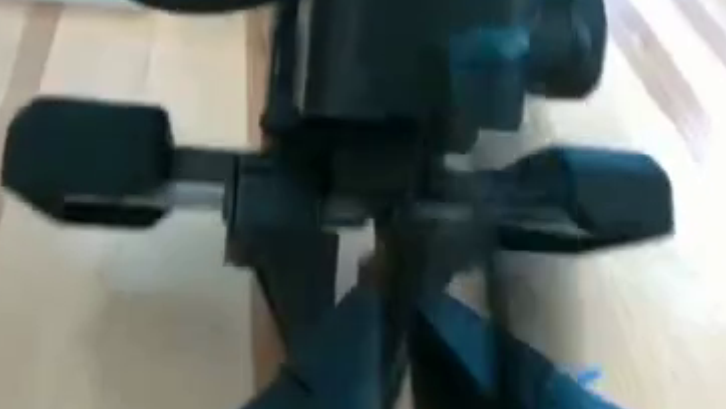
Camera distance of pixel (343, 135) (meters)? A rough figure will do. 0.17 meters
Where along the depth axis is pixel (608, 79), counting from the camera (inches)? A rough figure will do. 13 inches
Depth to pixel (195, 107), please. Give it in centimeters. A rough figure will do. 29 centimeters
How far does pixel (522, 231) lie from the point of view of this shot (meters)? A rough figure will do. 0.20 meters
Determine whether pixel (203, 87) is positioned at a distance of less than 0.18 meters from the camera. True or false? false
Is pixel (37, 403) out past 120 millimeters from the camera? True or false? true
